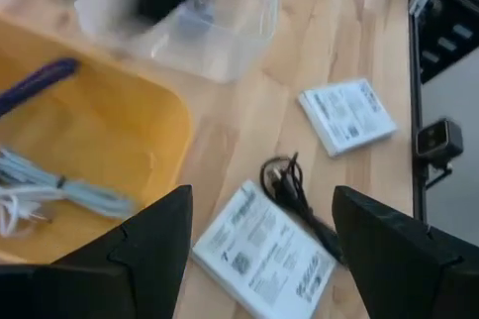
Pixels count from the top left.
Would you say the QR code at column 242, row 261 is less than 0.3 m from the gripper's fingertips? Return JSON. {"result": true}
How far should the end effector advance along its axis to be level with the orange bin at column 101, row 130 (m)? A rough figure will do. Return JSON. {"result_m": 0.17}
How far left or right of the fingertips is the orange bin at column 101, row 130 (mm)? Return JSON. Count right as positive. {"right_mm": -128}
